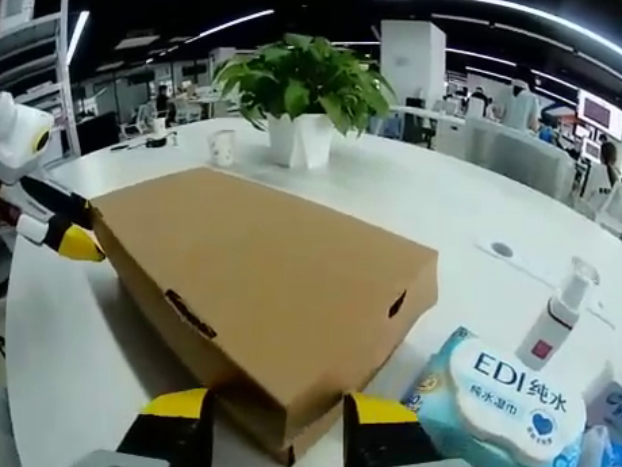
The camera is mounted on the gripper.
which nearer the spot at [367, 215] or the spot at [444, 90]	The spot at [367, 215]
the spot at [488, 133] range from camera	0.871 meters
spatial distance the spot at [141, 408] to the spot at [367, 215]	0.388 meters
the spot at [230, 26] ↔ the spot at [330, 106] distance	6.190 meters
